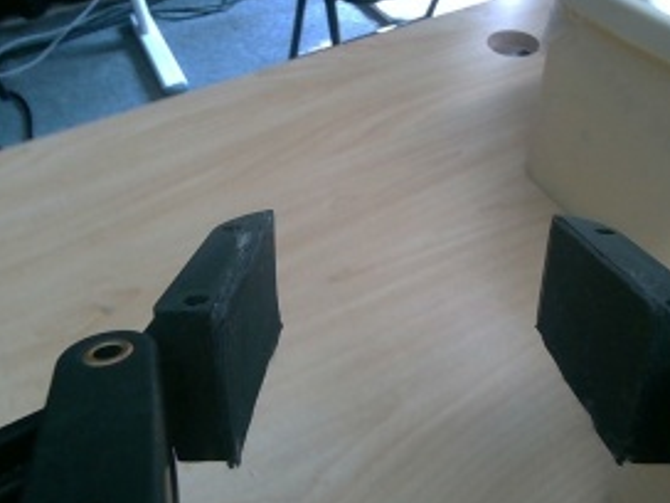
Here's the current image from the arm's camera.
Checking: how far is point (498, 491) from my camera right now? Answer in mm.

Somewhere near 249 mm.

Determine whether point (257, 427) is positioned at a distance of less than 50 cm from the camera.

yes

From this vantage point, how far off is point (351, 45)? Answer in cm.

Roughly 51.4 cm from the viewpoint.

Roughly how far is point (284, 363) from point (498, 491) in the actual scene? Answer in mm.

My estimate is 127 mm.

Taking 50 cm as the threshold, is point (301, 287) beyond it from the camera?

no

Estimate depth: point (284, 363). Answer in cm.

I'd estimate 30.1 cm.

